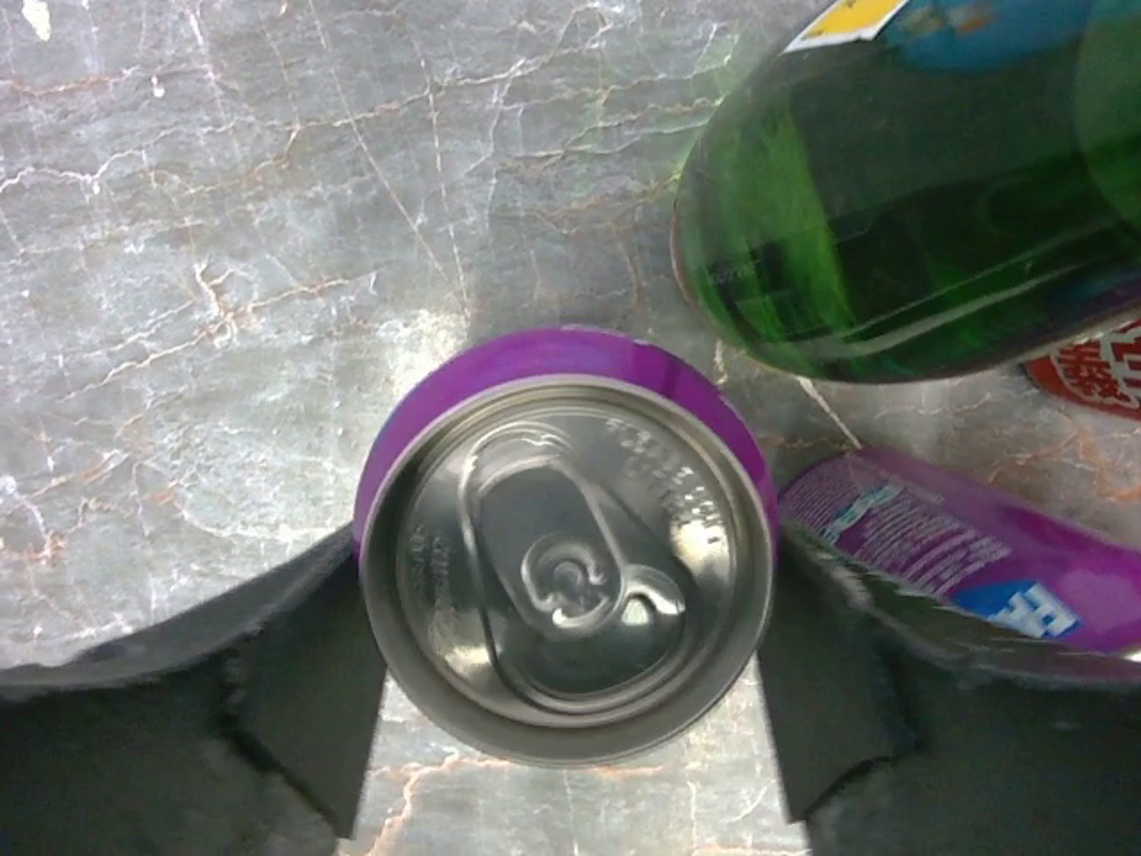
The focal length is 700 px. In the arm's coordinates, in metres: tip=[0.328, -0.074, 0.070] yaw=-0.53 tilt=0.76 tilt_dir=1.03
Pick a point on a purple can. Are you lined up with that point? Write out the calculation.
Purple can: at (564, 525)
Going straight down, the gripper lands at: (570, 516)
Gap right in the image ≈ -0.001 m
Gap up in the image ≈ 0.013 m
Image right, in the arm's axes = (cos(yaw), sin(yaw)) = (cos(-0.53), sin(-0.53)) = (0.863, -0.506)
Image up, in the arm's axes = (-sin(yaw), cos(yaw)) = (0.506, 0.863)
Move = gap right * image right + gap up * image up = -0.001 * (0.863, -0.506) + 0.013 * (0.506, 0.863) = (0.006, 0.012) m
Target = tip + move = (0.328, -0.074) + (0.006, 0.012) = (0.334, -0.062) m
Length of the move = sqrt(0.006^2 + 0.012^2) = 0.013 m
Lined up (within 0.02 m)? 0.013 < 0.02, so yes
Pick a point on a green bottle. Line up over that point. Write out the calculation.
Green bottle: at (910, 204)
Going straight down, the gripper lands at: (570, 516)
Gap right in the image ≈ 0.038 m
Gap up in the image ≈ 0.052 m
Image right, in the arm's axes = (cos(yaw), sin(yaw)) = (cos(-0.53), sin(-0.53)) = (0.863, -0.506)
Image up, in the arm's axes = (-sin(yaw), cos(yaw)) = (0.506, 0.863)
Move = gap right * image right + gap up * image up = 0.038 * (0.863, -0.506) + 0.052 * (0.506, 0.863) = (0.059, 0.026) m
Target = tip + move = (0.328, -0.074) + (0.059, 0.026) = (0.387, -0.048) m
Length of the move = sqrt(0.059^2 + 0.026^2) = 0.064 m
Already lined up (within 0.02 m)? 0.064 >= 0.02, so no
